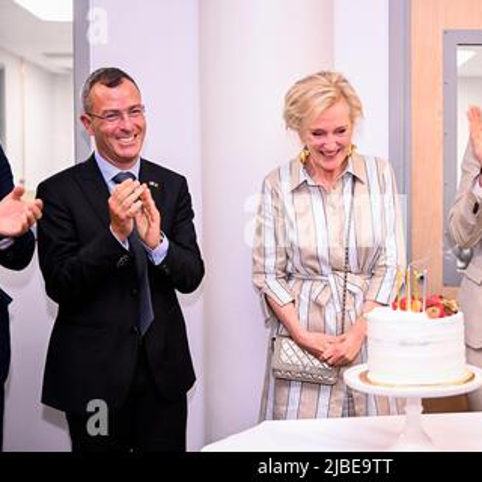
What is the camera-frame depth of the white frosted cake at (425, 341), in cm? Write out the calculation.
Opposite edges: (366, 346), (465, 346)
Physical span across the view ≈ 19.1 cm
Span in the image = 465 - 366 = 99 px
Focal length ≈ 750 px
Distance = focal length · physical span / span in the image = 750 · 19.1 / 99 = 144.7 cm
